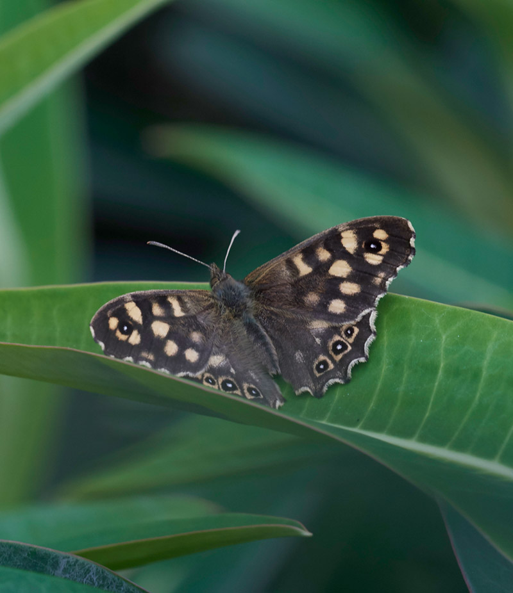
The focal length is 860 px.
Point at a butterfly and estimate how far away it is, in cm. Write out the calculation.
Pixel: (267, 316)
Endpoints: (108, 354), (411, 259)
Span in the image = sqrt((411 - 108)^2 + (354 - 259)^2) = 318 px
Physical span ≈ 4.3 cm
Distance = focal length * physical span / span in the image = 860 * 4.3 / 318 = 11.6 cm
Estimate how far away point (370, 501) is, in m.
0.120
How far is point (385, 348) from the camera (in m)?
0.096
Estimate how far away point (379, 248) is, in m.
0.112
